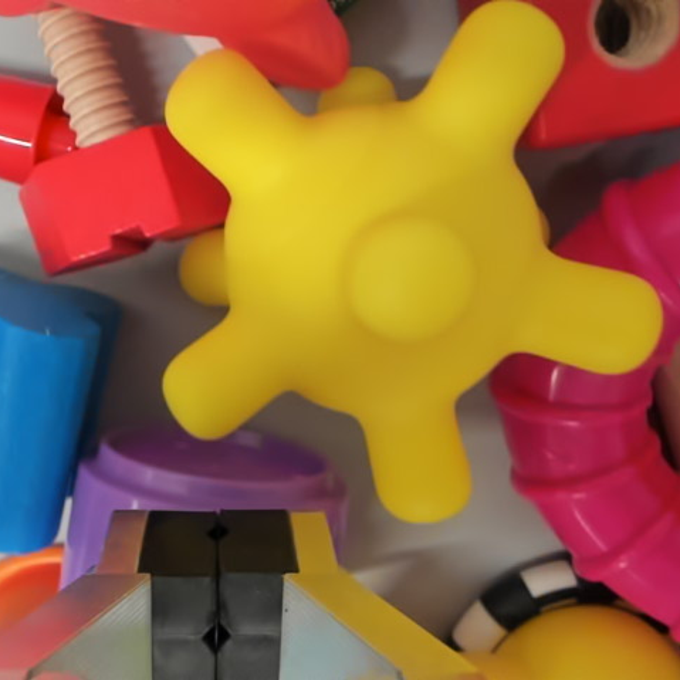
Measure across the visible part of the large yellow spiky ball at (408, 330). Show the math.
True size ≈ 7.5 cm
Edges: (362, 69), (442, 517)
Size in pixels = √((442 − 362)² + (517 − 69)²) = 455 px
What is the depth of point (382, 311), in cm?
8.7
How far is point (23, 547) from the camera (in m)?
0.122
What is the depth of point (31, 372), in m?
0.116
